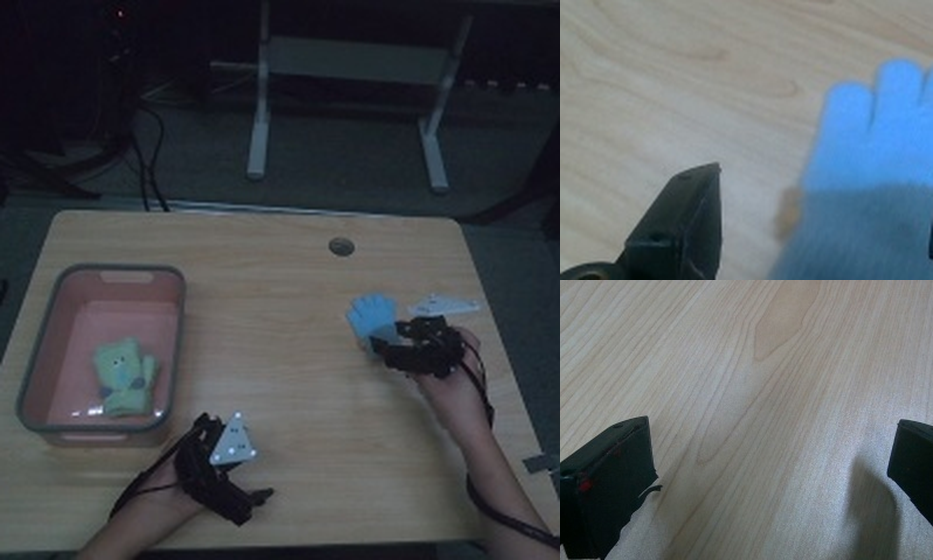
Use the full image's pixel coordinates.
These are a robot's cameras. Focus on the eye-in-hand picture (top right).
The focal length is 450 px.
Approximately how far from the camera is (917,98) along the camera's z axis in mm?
184

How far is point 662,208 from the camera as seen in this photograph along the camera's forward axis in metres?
0.08

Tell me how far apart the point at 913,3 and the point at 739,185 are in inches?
5.42

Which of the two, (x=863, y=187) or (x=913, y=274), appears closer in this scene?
(x=913, y=274)

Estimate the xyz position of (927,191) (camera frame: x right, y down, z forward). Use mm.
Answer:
(64, 18, 153)

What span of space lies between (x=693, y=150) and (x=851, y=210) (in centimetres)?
7.1

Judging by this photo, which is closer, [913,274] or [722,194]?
[913,274]

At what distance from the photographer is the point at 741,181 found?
7.04 inches

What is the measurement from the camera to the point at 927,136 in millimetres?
170

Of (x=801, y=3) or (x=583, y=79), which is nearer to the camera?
(x=583, y=79)

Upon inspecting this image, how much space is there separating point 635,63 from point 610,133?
4.2 cm

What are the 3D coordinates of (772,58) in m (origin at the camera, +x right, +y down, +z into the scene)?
(0.013, -0.038, 0.217)

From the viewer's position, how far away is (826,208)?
6.12 inches

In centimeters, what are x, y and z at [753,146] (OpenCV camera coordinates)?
(0.3, 0.3, 18.8)

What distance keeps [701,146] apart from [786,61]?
6.0 cm

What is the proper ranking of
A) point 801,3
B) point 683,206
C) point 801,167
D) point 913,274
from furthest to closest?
point 801,3
point 801,167
point 913,274
point 683,206

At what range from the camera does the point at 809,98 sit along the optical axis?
20.1 cm

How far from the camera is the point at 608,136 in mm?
198

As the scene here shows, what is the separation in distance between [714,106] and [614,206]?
60 mm

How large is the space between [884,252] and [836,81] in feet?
0.30

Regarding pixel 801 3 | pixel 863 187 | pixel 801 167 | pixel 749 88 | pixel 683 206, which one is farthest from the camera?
pixel 801 3

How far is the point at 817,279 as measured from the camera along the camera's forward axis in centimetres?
14.5

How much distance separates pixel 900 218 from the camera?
145 millimetres
